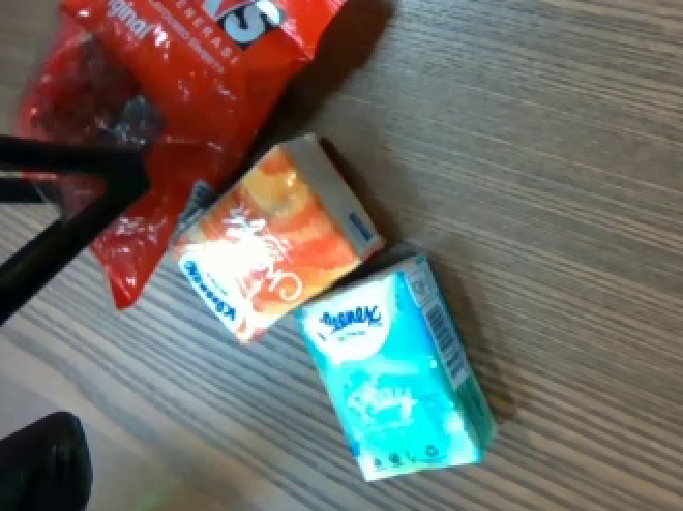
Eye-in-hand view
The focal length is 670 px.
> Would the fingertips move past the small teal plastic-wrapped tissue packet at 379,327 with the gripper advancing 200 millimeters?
yes
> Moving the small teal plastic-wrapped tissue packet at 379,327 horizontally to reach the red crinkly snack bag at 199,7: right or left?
left
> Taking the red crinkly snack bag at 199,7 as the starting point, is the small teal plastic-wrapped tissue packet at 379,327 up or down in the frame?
down
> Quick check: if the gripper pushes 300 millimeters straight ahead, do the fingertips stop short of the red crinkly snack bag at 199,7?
no
